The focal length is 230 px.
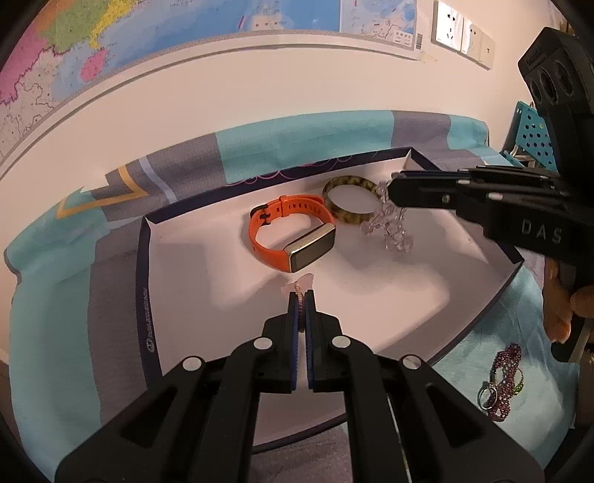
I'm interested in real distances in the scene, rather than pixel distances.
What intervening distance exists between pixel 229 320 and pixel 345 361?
0.095 metres

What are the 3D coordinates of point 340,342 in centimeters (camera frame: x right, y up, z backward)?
(1.5, -3.8, -7.8)

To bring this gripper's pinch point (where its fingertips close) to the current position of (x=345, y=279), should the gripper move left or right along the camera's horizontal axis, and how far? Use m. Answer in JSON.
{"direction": "right", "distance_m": 0.034}

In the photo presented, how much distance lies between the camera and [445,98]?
0.309m

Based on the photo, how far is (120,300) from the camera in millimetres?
142

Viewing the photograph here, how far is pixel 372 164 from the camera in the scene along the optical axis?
23.1 centimetres

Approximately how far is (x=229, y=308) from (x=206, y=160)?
0.169 m

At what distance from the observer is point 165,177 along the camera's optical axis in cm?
22.1

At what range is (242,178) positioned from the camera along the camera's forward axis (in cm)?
26.4

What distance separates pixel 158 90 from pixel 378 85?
0.928 ft

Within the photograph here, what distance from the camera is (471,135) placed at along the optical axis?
0.377 meters

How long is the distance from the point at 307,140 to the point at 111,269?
26.2 centimetres

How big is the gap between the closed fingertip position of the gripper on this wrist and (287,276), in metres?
0.034

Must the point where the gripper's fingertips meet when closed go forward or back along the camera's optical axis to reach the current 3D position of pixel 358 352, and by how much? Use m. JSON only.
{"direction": "back", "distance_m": 0.059}

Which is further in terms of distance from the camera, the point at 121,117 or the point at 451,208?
the point at 121,117

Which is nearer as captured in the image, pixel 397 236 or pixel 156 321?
pixel 156 321

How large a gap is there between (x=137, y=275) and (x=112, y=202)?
153 millimetres

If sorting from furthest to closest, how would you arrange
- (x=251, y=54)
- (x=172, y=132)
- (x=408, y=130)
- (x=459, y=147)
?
(x=459, y=147) → (x=408, y=130) → (x=172, y=132) → (x=251, y=54)

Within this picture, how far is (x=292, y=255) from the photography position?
148 mm

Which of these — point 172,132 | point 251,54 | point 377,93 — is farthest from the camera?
point 377,93

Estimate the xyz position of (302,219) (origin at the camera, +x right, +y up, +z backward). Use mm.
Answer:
(3, 18, -198)

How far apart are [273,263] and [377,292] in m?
0.078

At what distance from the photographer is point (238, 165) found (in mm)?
252

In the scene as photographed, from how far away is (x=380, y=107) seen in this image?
287 millimetres

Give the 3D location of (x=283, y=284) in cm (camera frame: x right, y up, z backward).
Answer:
(-1.1, -3.1, -15.9)

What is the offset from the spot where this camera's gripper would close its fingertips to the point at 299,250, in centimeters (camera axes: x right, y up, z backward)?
(0.0, 2.7, -1.9)

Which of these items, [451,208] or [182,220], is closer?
[451,208]
